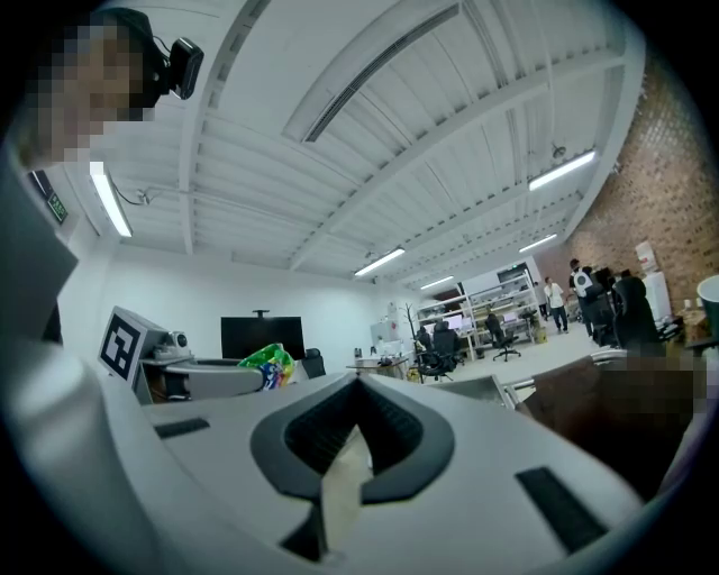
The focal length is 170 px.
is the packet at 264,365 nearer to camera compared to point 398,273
Yes
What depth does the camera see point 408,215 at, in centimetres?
That's 268.5 cm.
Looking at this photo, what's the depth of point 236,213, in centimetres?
Its depth is about 195.9 cm.
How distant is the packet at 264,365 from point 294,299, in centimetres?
337.1 cm
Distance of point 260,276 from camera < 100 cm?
No
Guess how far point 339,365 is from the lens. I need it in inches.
132.0 in from the camera.
